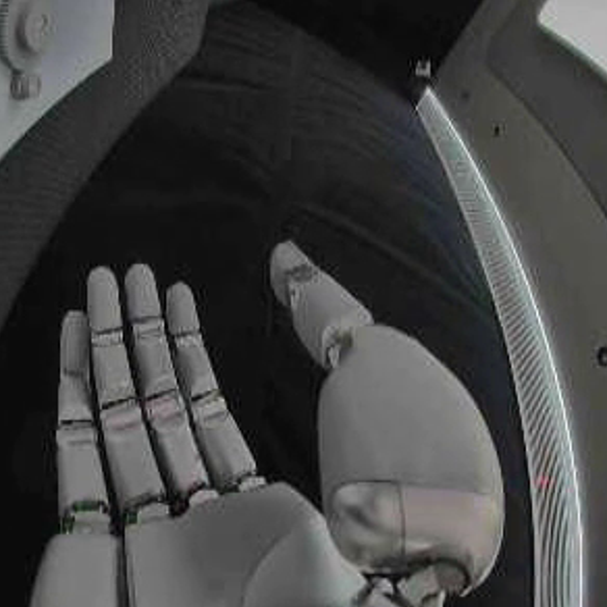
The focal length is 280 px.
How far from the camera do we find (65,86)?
177 millimetres

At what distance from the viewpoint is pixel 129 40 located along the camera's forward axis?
0.884 ft

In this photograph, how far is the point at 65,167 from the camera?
0.761 ft

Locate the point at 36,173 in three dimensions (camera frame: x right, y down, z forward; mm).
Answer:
(-258, -110, 182)

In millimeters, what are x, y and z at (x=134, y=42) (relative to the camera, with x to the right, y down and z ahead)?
(-227, -305, 283)

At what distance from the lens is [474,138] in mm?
2065

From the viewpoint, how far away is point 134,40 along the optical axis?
11.03 inches

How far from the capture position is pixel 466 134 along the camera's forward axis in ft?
7.133

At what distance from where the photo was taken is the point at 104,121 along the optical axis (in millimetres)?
291

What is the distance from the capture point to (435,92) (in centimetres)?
269.3

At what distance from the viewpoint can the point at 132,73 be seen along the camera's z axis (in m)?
0.318
